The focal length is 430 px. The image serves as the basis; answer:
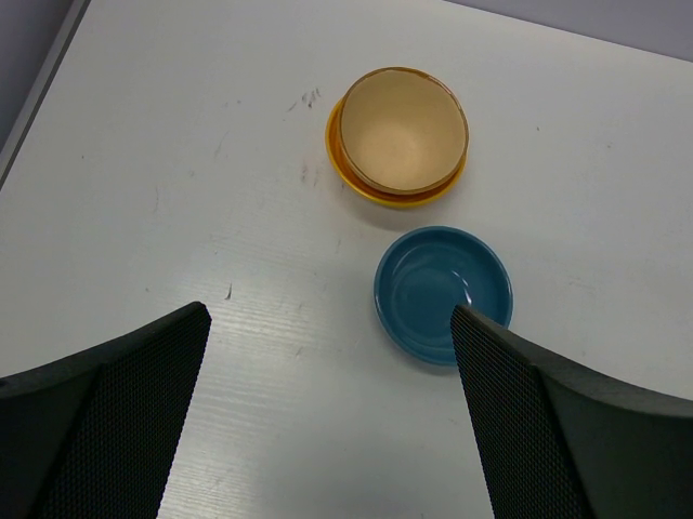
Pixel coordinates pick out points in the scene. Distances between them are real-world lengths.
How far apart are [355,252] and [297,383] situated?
12.6 cm

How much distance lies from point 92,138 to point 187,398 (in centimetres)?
35.9

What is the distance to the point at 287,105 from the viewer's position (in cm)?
42.4

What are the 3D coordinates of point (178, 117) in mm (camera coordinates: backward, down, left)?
(-408, -141, 162)

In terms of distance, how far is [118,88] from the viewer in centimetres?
41.0

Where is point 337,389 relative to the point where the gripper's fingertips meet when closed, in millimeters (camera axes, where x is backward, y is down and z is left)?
(-207, 90, 0)

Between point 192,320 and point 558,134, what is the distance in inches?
17.58

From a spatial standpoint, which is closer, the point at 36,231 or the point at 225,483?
the point at 225,483

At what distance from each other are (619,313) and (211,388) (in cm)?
38.1

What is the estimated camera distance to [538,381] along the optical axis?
8.3cm

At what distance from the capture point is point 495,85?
457 millimetres

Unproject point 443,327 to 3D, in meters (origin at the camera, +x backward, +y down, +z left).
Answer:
(-0.372, 0.057, -0.087)

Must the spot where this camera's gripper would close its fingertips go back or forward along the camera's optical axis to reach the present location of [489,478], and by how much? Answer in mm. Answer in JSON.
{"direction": "back", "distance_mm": 38}

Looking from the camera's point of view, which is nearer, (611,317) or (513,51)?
(611,317)

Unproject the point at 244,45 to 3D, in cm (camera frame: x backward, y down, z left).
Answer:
(-43.7, -22.5, 10.5)

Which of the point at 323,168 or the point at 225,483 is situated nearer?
the point at 225,483

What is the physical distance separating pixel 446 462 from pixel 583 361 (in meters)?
0.158

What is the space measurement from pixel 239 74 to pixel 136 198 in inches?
6.41

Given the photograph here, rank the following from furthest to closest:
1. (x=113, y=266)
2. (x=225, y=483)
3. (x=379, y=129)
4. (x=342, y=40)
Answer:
(x=342, y=40) → (x=379, y=129) → (x=113, y=266) → (x=225, y=483)

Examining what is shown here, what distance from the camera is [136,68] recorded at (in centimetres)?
41.8

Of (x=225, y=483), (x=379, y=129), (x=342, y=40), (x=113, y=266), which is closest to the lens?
(x=225, y=483)

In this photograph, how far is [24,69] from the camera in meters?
0.421

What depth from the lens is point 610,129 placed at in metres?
0.458

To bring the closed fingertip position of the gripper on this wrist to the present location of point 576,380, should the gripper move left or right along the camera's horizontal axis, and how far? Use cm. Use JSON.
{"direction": "right", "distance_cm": 5.1}

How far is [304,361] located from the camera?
1.179 feet

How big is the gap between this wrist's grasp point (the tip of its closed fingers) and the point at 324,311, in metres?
0.225

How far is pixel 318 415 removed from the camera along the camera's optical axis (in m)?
0.349
